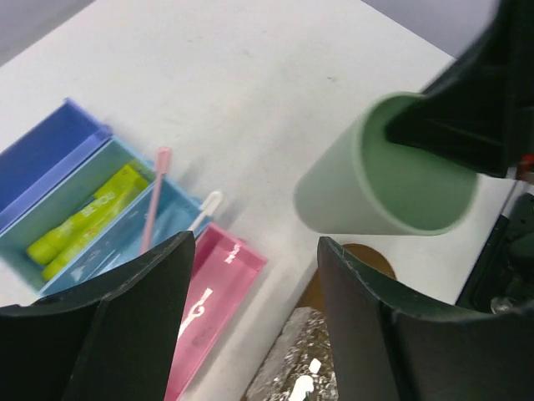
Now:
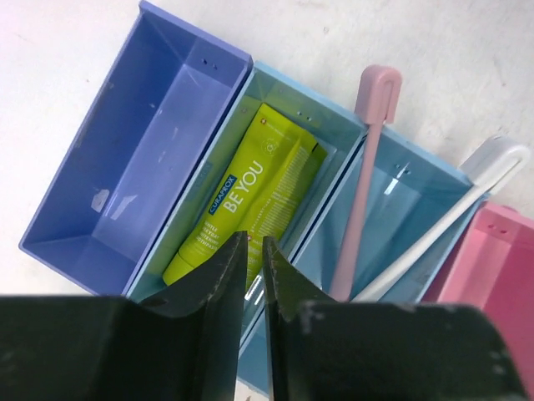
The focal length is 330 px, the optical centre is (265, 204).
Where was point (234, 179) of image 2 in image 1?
[93, 198]
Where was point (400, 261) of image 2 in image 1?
hidden
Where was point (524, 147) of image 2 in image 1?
[220, 192]
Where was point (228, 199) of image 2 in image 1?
[85, 208]
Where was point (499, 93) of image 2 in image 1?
[265, 185]
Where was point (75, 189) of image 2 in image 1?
out of view
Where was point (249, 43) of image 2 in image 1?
[133, 134]
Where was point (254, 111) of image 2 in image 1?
[118, 165]
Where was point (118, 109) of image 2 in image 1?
[37, 146]
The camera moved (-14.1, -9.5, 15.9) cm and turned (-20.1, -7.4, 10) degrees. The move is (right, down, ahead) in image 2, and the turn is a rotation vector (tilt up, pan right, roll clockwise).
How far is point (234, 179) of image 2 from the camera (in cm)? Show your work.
Match in image 1: (93, 198)
Lens distortion: small
Without the rotation = (93, 198) rotated by (20.1, 7.4, -10) degrees = (128, 108)
Disparity in x = 128 - 234 = -106 px
Pixels from centre = 128 - 265 = -137 px
Depth = (focal length · move right - pixels from centre · move ahead) / disparity = (330 · (-14.1) - (-137) · 15.9) / (-106) = (-4653 - (-2178.3)) / (-106) = -2474.7 / (-106) = 23.3 cm
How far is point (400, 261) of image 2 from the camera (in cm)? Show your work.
Match in image 1: hidden, so can't triangulate
Depth by eye ≈ 19.9 cm
